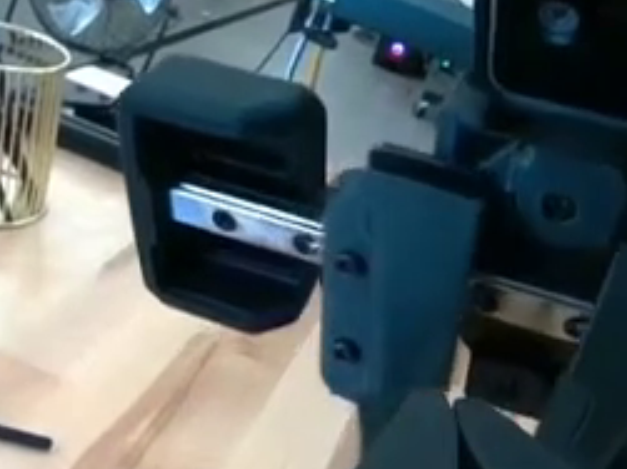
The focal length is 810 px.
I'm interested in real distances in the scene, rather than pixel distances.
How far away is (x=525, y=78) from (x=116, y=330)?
0.34 metres

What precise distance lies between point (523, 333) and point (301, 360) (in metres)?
0.32

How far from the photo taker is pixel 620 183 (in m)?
0.15

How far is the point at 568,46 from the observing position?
0.15m

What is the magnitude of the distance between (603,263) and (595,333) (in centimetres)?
2.3

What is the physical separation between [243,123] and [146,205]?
33 millimetres

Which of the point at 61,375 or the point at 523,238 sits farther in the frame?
the point at 61,375

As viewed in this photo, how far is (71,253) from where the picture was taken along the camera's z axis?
506 millimetres

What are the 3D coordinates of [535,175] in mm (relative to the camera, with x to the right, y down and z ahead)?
(44, -12, 159)

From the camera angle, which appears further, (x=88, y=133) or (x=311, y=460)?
(x=88, y=133)

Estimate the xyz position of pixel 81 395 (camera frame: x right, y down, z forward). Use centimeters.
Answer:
(-11.2, 7.9, 39.9)

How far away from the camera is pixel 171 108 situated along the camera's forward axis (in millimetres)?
170

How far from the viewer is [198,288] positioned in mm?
201

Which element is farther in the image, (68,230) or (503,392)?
(68,230)

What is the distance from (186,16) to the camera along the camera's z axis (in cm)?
358.7

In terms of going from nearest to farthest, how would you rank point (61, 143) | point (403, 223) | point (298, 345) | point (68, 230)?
point (403, 223) → point (298, 345) → point (68, 230) → point (61, 143)

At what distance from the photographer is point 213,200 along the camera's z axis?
0.594 feet

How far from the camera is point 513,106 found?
16.0 centimetres

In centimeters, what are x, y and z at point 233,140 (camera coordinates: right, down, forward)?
(-1.6, -1.9, 17.3)

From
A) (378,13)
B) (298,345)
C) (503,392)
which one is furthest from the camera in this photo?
(378,13)

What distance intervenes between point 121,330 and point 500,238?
0.33 metres

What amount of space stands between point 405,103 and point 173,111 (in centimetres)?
346.1

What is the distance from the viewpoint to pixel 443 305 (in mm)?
152
